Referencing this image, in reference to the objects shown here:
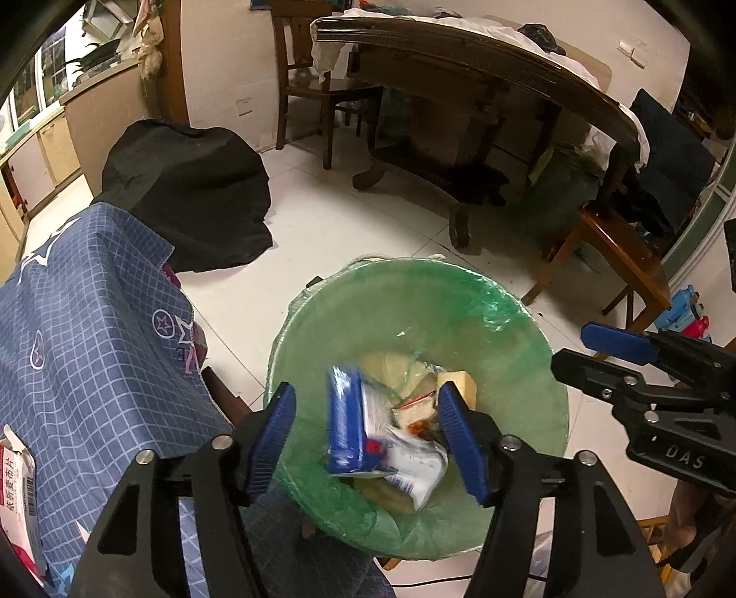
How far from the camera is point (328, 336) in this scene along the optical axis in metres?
0.254

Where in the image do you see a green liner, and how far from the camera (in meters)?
(460, 285), 0.252 meters

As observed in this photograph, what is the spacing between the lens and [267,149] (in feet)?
4.355

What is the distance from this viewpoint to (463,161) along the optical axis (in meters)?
0.892

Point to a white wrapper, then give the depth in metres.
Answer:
(414, 464), 0.241 metres

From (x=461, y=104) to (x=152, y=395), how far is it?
775mm

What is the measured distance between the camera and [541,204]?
1.037 m

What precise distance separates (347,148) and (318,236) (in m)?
0.781

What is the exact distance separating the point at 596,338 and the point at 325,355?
0.225m

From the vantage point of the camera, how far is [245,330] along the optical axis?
72.4cm

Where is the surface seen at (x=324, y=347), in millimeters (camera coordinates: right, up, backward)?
(-39, -32, -256)

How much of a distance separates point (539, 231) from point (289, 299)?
1099 millimetres

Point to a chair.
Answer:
(617, 256)

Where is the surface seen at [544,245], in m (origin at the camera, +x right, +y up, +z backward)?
(0.814, 0.310, -1.085)

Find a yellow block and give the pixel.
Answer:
(457, 382)

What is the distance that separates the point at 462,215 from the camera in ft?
3.001

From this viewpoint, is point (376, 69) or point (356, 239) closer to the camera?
point (376, 69)

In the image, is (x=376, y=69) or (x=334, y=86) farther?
(x=334, y=86)

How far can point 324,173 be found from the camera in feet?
3.952

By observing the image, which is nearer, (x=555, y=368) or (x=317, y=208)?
(x=555, y=368)

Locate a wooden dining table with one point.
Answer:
(482,60)

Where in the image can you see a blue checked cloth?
(91, 322)

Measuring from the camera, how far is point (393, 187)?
1.170 m
